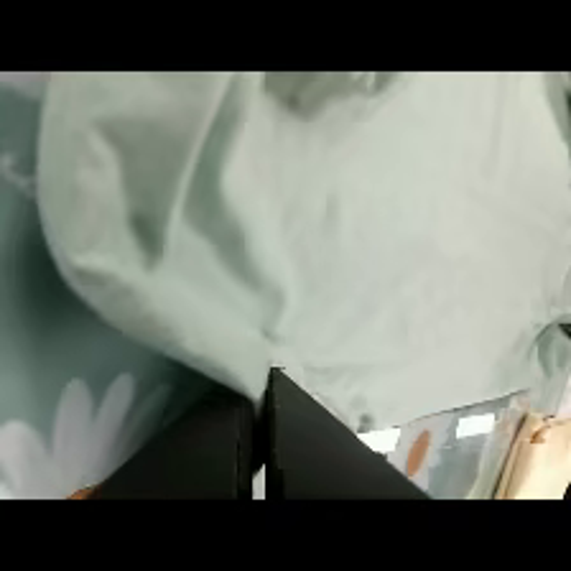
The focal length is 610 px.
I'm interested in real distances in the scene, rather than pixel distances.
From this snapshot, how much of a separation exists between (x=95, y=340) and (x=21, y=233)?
46mm

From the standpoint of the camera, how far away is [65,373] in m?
0.194

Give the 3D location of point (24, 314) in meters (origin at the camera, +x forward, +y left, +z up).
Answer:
(0.177, 0.070, -0.006)

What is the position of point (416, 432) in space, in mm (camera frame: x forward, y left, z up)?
(443, -109, -99)

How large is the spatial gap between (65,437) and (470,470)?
0.471m

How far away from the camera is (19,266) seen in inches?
6.75

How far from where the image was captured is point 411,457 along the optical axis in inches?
17.81

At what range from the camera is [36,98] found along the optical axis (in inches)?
6.36

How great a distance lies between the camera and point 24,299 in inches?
6.91

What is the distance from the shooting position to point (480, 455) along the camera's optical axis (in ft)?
1.927

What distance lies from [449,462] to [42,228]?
44.5 centimetres

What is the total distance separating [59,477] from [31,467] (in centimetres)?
1.3

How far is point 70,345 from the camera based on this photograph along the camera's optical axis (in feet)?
0.632

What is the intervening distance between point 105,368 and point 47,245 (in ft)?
0.164

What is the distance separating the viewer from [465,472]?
565mm

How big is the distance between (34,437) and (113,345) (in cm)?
3.8

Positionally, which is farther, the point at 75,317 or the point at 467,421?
the point at 467,421

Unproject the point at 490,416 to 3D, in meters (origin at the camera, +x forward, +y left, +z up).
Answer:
(0.578, -0.212, -0.115)

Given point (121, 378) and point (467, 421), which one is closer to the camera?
point (121, 378)

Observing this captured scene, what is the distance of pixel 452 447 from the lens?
1.693 ft
